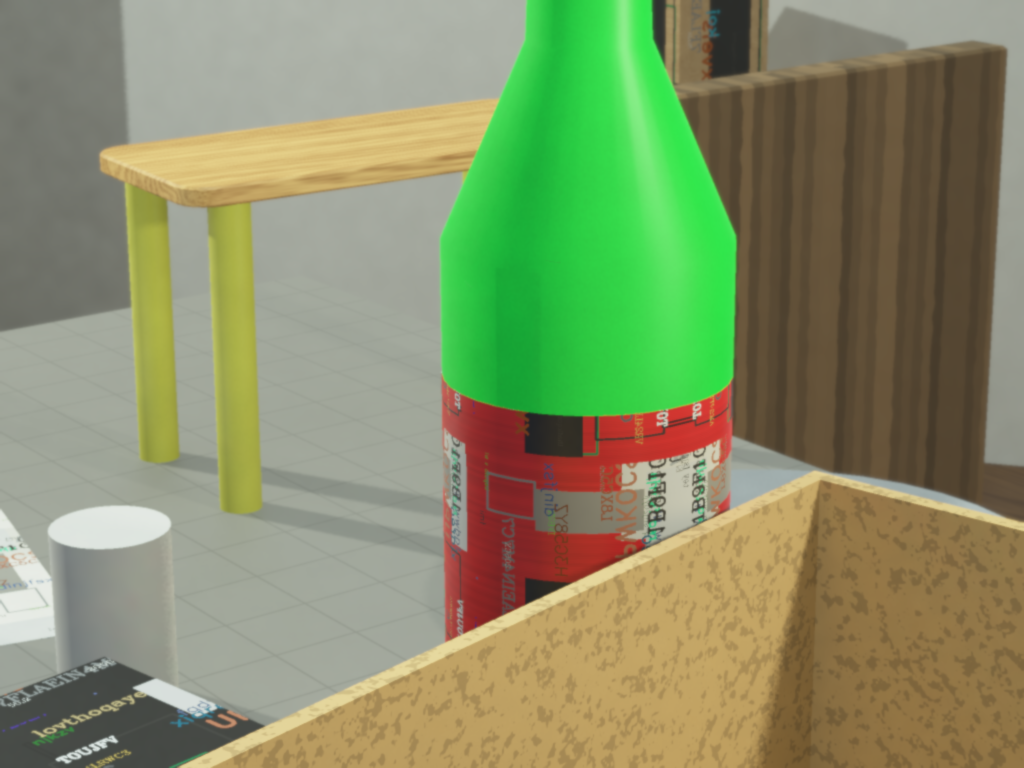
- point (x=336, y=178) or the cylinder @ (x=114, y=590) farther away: point (x=336, y=178)
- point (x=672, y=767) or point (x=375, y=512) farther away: point (x=375, y=512)
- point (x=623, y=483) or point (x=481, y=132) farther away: point (x=481, y=132)
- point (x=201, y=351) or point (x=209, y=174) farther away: point (x=201, y=351)
